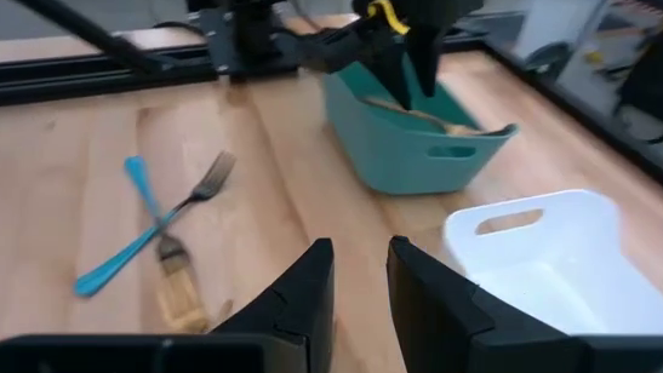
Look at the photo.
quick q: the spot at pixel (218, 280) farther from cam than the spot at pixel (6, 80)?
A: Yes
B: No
B: No
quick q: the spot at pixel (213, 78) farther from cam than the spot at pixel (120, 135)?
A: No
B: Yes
B: Yes
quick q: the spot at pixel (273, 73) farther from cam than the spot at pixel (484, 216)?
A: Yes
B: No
A: Yes
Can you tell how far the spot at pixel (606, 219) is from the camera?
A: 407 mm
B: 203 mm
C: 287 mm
C: 287 mm
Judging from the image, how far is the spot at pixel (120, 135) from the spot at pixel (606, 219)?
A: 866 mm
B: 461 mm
B: 461 mm
